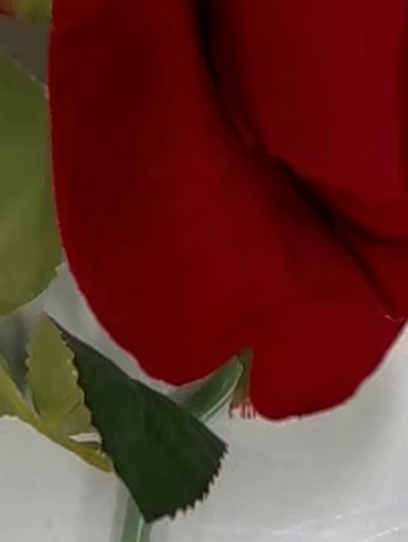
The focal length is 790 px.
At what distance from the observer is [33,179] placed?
0.351ft

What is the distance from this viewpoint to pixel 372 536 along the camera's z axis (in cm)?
16.6

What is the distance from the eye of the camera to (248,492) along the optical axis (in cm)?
16.0

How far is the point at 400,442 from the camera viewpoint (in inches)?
6.01

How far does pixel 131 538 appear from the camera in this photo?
0.167 meters

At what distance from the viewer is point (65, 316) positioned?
13.8 centimetres

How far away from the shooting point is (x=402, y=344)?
0.460ft

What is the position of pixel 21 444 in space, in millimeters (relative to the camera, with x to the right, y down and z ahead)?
(-35, 33, 154)

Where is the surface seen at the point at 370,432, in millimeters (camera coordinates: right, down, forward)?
(31, 29, 151)

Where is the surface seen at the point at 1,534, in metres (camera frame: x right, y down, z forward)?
(-0.042, 0.055, 0.168)

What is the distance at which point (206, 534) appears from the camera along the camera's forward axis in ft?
0.547

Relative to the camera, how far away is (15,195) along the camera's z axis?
0.108m
